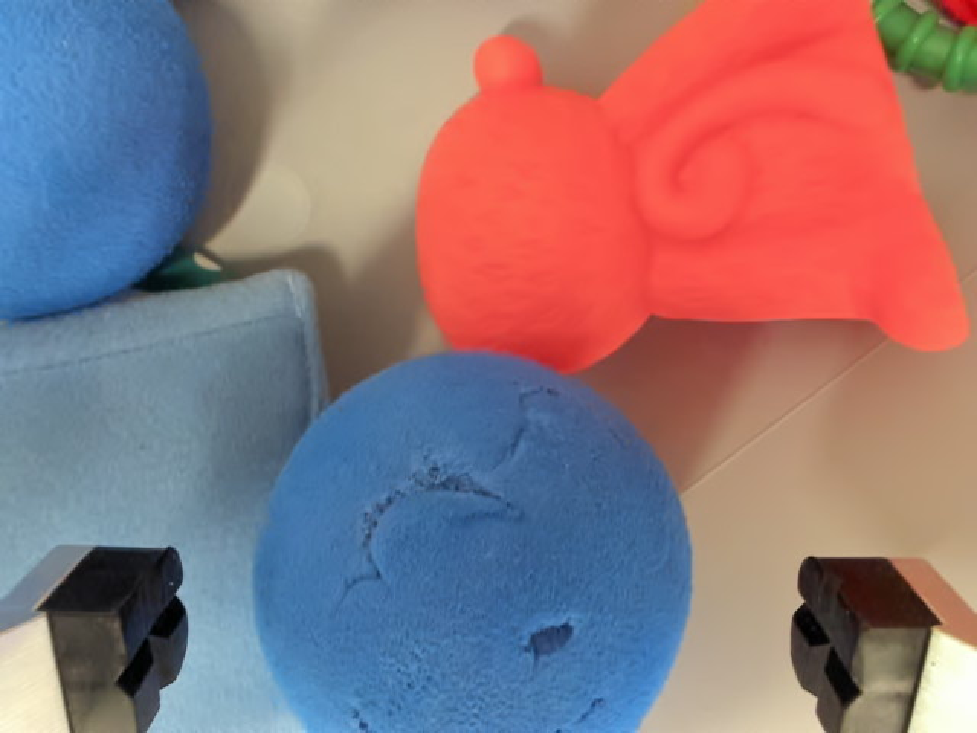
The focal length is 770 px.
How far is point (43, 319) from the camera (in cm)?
12.1
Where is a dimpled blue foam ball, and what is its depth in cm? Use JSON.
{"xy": [473, 565], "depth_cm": 8.8}
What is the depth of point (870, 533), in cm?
12.7
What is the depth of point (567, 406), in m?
0.099
